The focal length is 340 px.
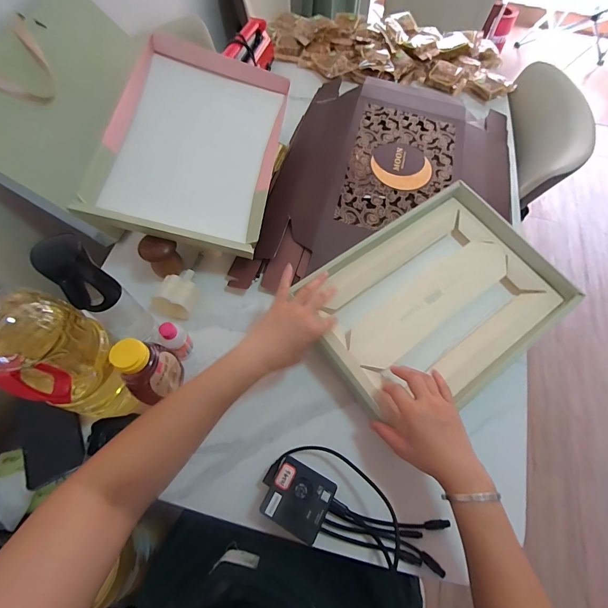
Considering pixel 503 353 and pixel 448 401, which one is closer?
pixel 448 401

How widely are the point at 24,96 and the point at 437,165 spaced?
0.792m

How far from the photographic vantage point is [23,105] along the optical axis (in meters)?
0.578

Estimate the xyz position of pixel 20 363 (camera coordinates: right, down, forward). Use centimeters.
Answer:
(-29.2, 6.1, 35.5)

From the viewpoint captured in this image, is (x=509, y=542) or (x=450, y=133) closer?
(x=509, y=542)

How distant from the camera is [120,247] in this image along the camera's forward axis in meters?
0.681

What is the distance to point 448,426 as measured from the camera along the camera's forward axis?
0.405 metres

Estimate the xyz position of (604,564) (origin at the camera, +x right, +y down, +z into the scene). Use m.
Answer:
(0.929, 0.801, 1.073)

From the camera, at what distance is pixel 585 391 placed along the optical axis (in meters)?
1.270

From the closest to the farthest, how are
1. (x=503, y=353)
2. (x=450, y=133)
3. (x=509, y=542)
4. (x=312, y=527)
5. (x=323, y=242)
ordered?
(x=509, y=542), (x=312, y=527), (x=503, y=353), (x=323, y=242), (x=450, y=133)

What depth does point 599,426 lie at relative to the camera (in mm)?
1211

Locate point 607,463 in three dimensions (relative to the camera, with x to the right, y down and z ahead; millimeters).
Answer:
(1025, 535, 1160)

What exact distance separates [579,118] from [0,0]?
1157 millimetres

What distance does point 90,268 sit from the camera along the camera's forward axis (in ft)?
1.306

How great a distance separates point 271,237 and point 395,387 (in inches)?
13.87

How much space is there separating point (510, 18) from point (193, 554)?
2.919 m

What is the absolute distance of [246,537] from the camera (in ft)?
1.538

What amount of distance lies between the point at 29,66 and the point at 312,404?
2.515 feet

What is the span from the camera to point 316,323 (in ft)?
1.549

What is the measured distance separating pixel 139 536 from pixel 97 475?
0.364 m

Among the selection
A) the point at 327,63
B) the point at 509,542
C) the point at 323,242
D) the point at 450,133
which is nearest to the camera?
the point at 509,542

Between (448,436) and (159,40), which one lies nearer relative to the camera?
(448,436)

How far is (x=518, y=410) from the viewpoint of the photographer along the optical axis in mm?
528
